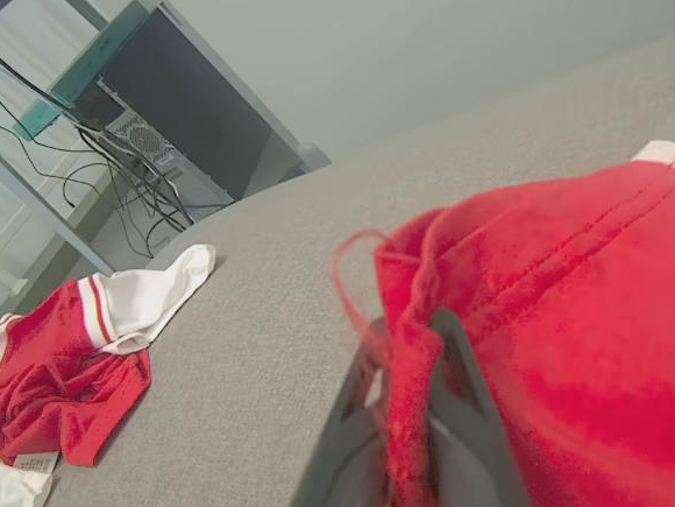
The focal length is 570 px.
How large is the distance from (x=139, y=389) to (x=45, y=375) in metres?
0.073

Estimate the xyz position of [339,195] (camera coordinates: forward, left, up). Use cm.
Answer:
(41.0, -0.2, 4.0)

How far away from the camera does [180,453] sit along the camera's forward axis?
0.311m

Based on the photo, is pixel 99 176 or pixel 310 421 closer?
pixel 310 421

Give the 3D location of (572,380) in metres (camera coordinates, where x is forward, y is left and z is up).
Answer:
(0.149, -0.064, -0.035)

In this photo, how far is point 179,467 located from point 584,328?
229mm

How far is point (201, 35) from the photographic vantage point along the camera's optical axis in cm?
80.7

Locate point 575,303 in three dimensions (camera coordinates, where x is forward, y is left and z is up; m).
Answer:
(0.166, -0.072, -0.015)

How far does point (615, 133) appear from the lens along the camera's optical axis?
0.253 m

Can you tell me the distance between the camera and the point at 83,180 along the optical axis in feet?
6.846

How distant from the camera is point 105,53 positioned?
132.6 centimetres

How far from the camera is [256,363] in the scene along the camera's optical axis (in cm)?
32.0

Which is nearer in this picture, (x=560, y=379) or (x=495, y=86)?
(x=560, y=379)

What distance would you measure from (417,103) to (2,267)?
1.870m

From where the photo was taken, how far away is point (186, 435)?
1.045 feet

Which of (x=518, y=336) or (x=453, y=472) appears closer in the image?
(x=453, y=472)

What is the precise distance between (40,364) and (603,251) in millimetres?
377

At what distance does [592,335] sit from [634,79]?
0.604 feet

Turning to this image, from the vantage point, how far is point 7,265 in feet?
6.981

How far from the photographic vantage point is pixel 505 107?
349mm

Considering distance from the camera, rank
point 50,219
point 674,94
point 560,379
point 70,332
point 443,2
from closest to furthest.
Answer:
point 560,379 < point 674,94 < point 70,332 < point 443,2 < point 50,219

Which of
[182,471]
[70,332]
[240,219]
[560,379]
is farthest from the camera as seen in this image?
[240,219]

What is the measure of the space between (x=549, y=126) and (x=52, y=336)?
14.45 inches
